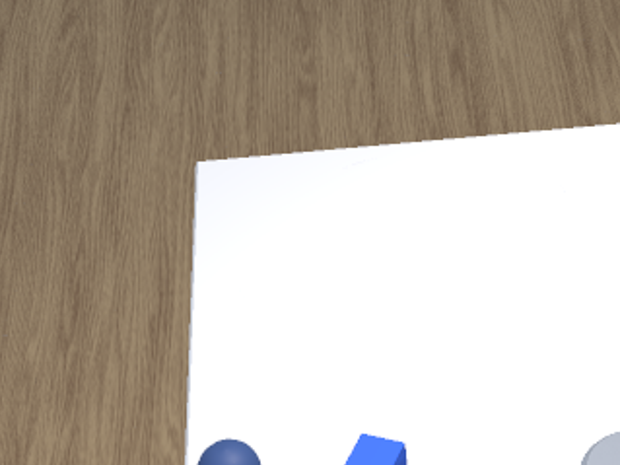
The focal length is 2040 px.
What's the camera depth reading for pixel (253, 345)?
4.5 ft.
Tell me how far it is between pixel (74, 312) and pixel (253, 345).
4.7 ft.
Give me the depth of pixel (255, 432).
4.3 ft.
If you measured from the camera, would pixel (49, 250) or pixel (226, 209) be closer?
Pixel (226, 209).
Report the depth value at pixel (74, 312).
9.2 ft.
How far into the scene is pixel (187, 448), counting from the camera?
4.3 ft.
